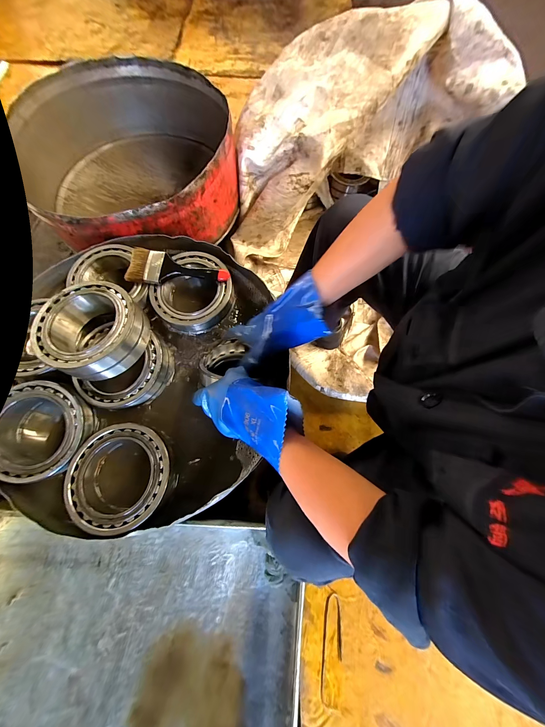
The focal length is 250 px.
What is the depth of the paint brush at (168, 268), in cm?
50.7
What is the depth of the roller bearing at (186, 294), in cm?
52.8
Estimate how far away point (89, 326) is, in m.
0.41
